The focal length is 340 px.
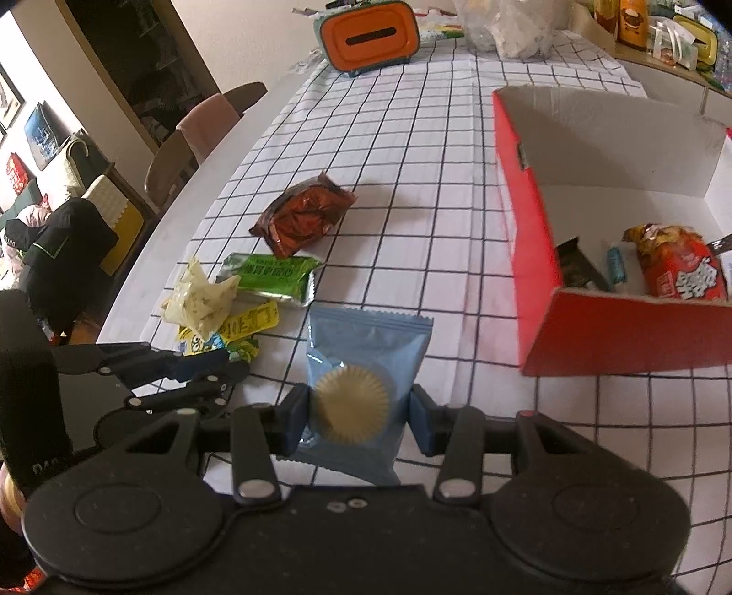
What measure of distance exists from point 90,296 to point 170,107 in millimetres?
2335

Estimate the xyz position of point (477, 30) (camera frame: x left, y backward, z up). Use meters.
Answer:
(-0.228, -0.462, 0.544)

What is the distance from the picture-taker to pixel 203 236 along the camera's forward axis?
1.321 ft

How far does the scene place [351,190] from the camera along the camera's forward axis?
36.5 centimetres

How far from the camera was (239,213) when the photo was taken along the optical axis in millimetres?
406

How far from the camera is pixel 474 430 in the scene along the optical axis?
3.13 inches

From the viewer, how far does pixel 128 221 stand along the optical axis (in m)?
1.57

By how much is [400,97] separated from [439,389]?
46.1 cm

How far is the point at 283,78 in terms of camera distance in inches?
27.22

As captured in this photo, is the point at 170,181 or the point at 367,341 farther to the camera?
the point at 170,181

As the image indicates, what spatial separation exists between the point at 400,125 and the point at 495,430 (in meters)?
0.44

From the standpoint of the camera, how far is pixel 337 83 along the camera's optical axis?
1.839 ft

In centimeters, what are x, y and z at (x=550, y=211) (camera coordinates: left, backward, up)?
(-18.0, -27.5, 9.5)

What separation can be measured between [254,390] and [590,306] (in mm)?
246

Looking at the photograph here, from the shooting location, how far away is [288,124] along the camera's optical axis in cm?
51.1

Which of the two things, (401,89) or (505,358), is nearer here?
(505,358)

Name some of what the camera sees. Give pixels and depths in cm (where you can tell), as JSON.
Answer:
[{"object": "light blue packet", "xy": [366, 348], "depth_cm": 14.0}, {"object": "open red box", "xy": [531, 220], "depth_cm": 16.9}, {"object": "red snack bag", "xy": [682, 270]}]

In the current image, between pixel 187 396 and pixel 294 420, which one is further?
pixel 187 396
